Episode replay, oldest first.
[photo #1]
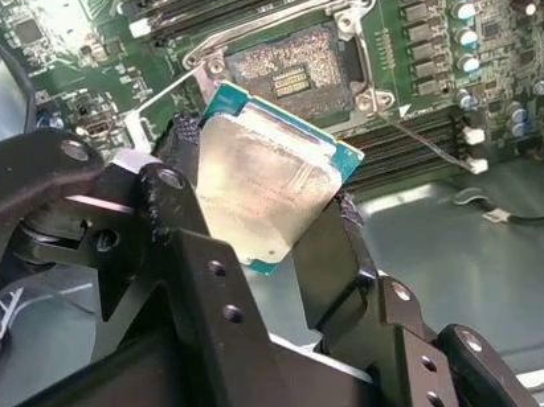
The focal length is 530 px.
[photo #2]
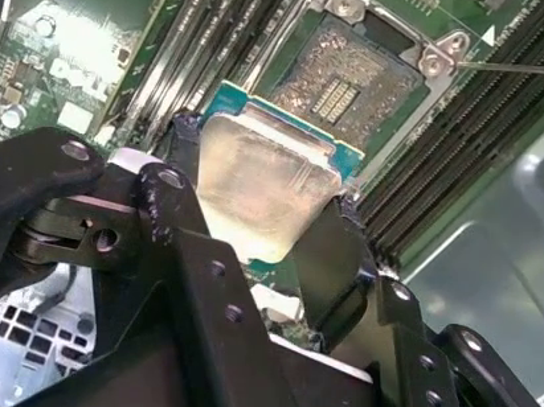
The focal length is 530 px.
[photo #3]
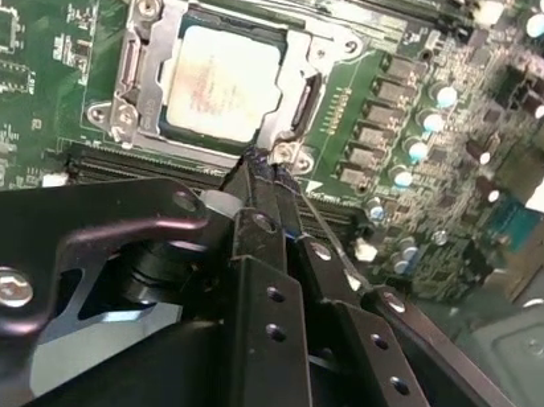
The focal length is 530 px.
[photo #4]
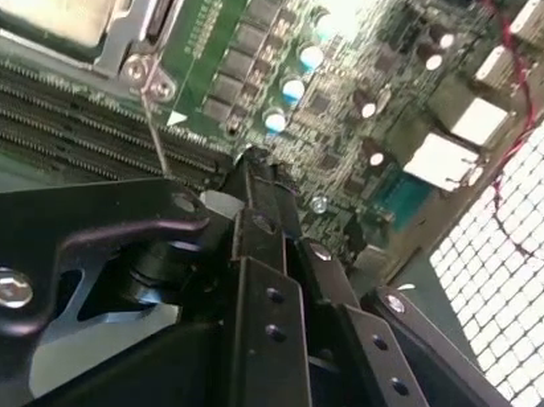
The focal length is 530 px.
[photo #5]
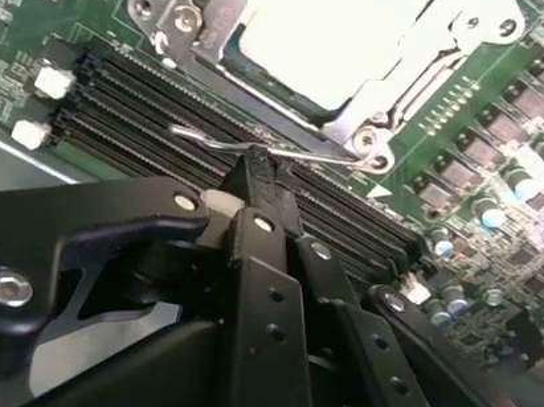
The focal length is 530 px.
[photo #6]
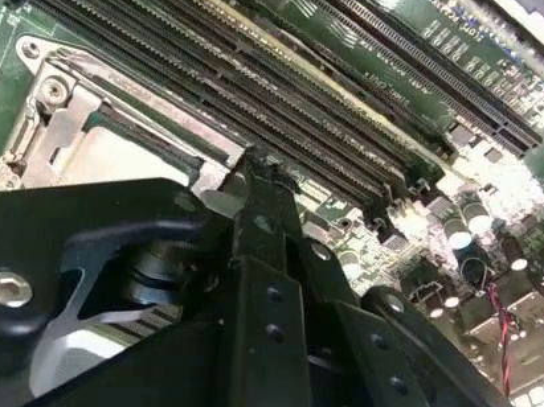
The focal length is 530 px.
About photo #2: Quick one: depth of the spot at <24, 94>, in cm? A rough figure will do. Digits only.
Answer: 22
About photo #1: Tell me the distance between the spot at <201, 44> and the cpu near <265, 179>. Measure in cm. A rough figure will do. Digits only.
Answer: 15
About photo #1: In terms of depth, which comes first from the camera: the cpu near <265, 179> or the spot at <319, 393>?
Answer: spot at <319, 393>
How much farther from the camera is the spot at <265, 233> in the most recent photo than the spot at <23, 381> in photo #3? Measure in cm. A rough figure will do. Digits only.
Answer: 5
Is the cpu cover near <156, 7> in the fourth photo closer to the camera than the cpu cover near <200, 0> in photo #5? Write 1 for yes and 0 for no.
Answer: 0
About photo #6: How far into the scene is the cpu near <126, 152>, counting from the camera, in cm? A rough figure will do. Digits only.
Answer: 18
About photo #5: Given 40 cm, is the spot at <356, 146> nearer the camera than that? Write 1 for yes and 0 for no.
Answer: 1
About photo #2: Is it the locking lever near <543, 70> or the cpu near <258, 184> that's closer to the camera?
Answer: cpu
